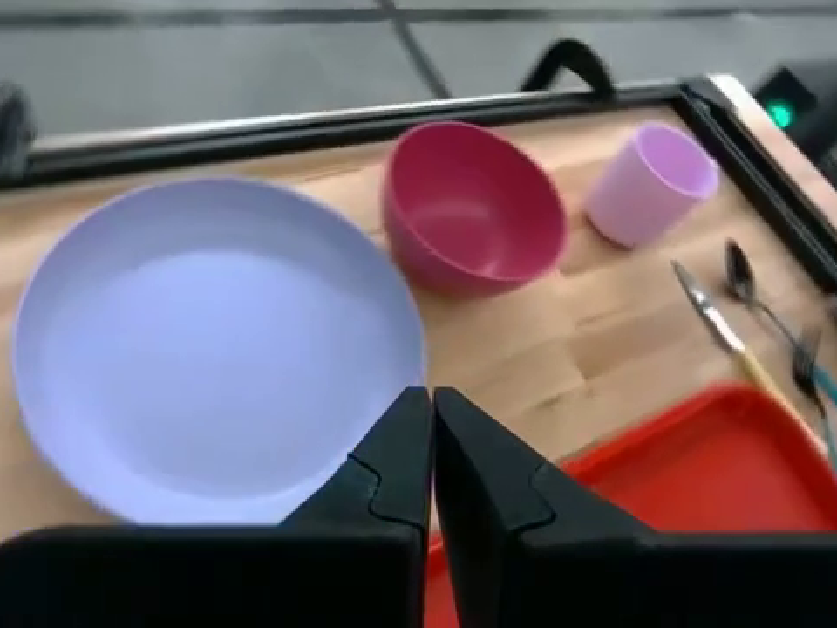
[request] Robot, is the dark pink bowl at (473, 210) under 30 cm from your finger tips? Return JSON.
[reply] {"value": false}
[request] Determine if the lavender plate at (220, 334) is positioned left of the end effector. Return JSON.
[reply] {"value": true}
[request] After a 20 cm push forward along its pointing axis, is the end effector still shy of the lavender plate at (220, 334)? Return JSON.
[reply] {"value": true}
